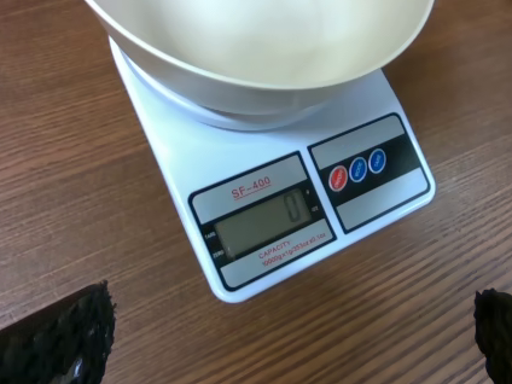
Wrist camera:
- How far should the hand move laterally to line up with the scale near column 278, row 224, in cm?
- Left by 1.4 cm
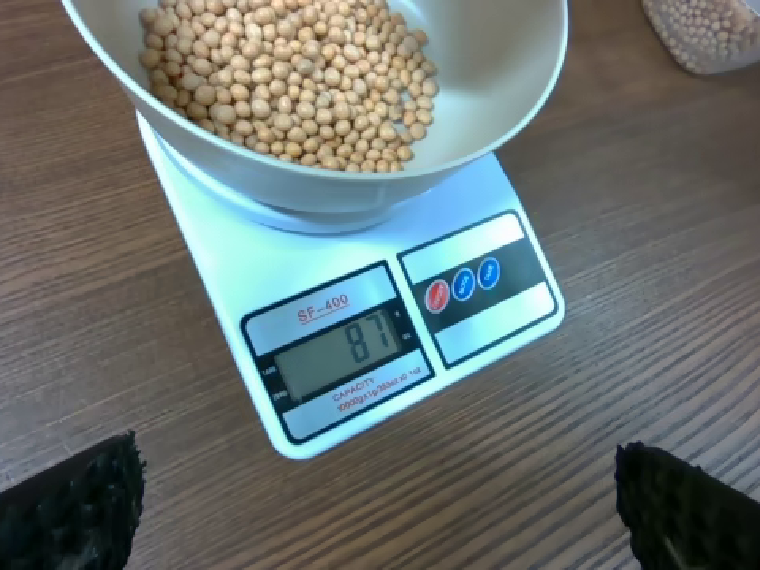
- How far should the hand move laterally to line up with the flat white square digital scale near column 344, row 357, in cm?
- Left by 1.9 cm
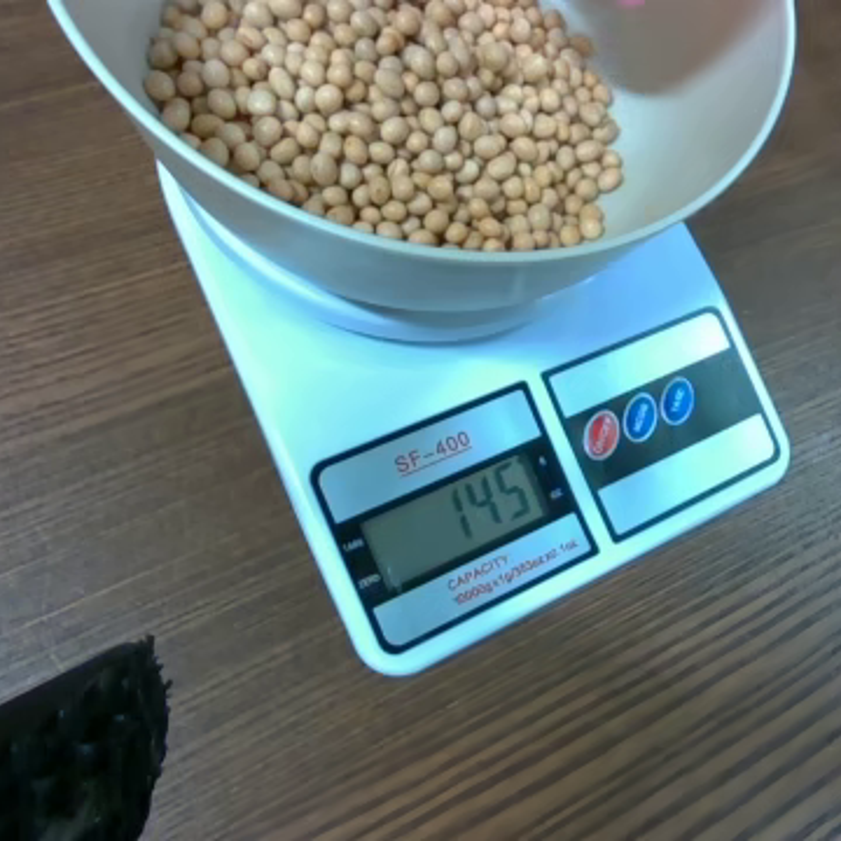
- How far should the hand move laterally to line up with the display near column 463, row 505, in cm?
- Left by 2.0 cm
